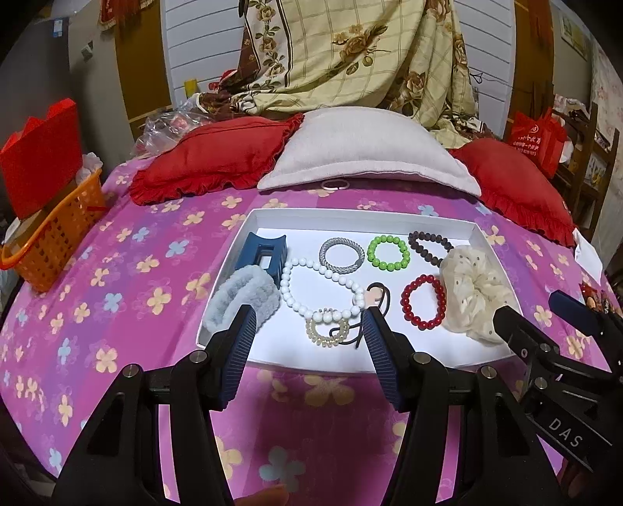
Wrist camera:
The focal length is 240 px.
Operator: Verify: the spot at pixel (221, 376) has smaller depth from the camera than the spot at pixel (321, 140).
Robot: yes
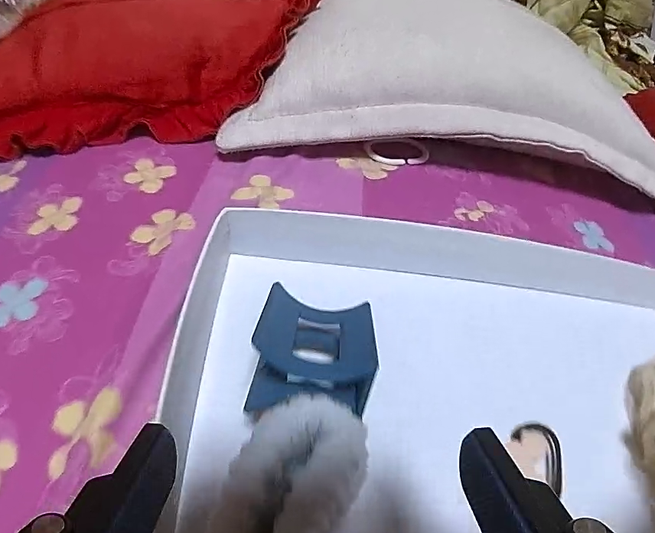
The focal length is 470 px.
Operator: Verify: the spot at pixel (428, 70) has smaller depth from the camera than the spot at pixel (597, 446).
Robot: no
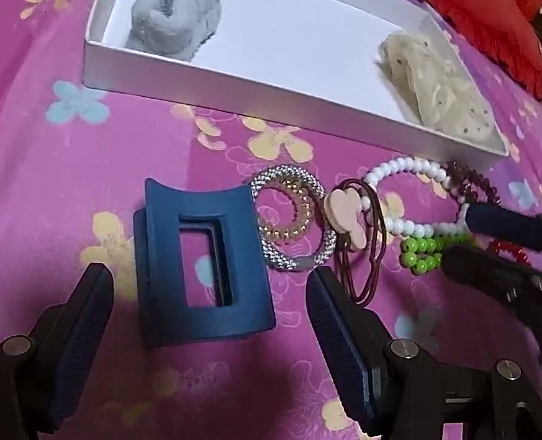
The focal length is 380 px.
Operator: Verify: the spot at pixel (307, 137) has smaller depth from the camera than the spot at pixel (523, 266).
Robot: no
